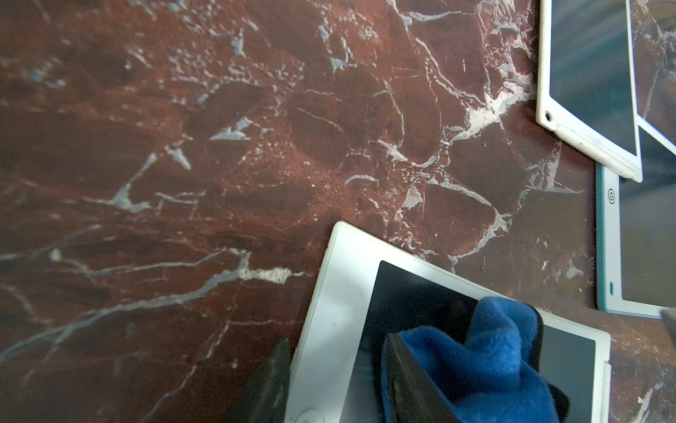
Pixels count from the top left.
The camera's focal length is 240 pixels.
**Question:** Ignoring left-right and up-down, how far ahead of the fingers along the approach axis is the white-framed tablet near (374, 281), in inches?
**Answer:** 1.0 in.

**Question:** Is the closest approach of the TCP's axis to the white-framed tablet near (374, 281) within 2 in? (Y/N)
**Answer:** Y.

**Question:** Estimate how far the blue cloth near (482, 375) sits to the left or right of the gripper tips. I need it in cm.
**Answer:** 5.3 cm right.

